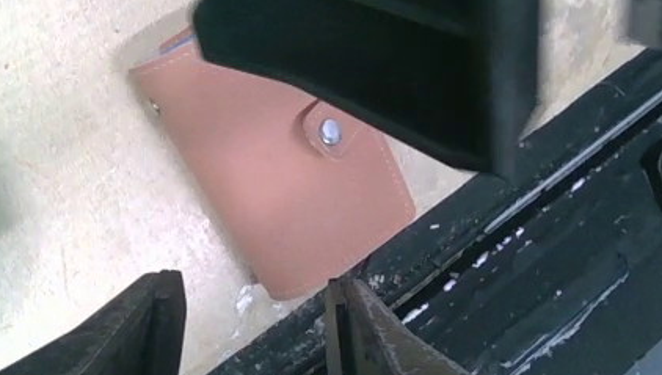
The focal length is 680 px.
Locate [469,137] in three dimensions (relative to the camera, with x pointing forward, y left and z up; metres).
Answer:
(0.106, -0.021, 0.008)

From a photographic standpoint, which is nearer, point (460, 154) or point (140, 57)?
point (460, 154)

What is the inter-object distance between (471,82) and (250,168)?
0.149m

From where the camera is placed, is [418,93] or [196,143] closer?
[418,93]

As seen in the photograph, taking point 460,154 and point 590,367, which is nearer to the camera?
point 460,154

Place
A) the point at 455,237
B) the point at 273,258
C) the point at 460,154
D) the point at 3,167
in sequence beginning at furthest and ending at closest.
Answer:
the point at 455,237 > the point at 273,258 > the point at 3,167 > the point at 460,154

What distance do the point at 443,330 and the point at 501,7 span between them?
0.838 ft

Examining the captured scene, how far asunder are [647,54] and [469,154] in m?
0.310

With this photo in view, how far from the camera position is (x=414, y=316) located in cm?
31.6

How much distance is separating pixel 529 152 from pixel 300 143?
0.143m

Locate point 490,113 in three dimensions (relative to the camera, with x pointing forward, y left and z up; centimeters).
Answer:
(9.9, -2.3, 1.1)

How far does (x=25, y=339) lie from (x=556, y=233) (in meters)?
0.253

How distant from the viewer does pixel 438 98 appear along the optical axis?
0.371 ft

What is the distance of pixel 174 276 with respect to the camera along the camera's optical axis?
5.68 inches

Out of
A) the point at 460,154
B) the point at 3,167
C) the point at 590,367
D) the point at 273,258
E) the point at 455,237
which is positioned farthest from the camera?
the point at 590,367

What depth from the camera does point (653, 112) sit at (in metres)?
0.375

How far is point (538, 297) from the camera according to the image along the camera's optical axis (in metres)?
0.350

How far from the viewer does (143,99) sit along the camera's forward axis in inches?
9.78

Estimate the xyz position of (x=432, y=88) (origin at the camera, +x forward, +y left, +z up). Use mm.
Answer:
(114, -17, 17)

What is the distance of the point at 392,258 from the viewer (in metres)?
0.311

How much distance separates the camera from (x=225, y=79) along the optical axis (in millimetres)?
241

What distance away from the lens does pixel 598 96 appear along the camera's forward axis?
14.08 inches
